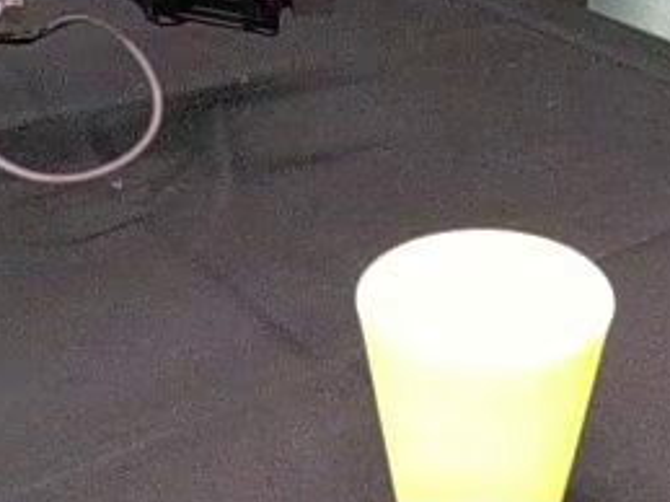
[request] Give me the depth of the spot at x=353, y=420.
Options: 34.1 cm | 67.3 cm
[reply] 34.1 cm
[request] Now determine: the spot at x=226, y=410 or the spot at x=166, y=249, which is farther from the camera?
Options: the spot at x=166, y=249 | the spot at x=226, y=410
[reply] the spot at x=166, y=249
[request] What depth does the camera see the spot at x=120, y=358 at?
Options: 20.1 cm | 38.1 cm
[reply] 38.1 cm
[request] Please tell me the depth of the spot at x=210, y=252 as seen from the camera.
Options: 10.9 cm | 44.4 cm | 5.4 cm | 21.9 cm
[reply] 44.4 cm
[request] From this vantage point, how far off is the spot at x=417, y=213?
Options: 32.4 cm | 46.4 cm
[reply] 46.4 cm
